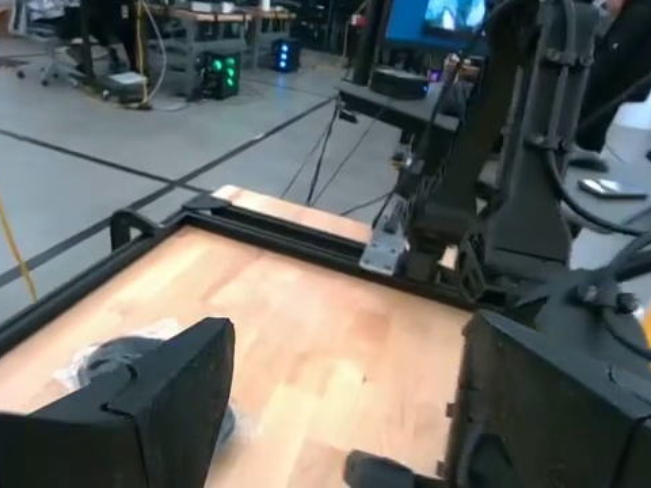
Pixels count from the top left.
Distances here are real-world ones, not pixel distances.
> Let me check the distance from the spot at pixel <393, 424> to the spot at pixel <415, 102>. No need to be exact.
88 centimetres
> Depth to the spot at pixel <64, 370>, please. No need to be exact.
41 centimetres
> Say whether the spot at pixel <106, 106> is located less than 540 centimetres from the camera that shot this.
Yes
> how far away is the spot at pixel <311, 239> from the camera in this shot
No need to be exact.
68 centimetres
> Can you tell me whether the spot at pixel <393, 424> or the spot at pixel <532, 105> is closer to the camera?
The spot at pixel <532, 105>
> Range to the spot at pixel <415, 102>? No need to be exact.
111 centimetres
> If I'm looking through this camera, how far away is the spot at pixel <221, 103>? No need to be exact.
442 centimetres
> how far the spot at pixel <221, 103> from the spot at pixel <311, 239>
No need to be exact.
412 centimetres
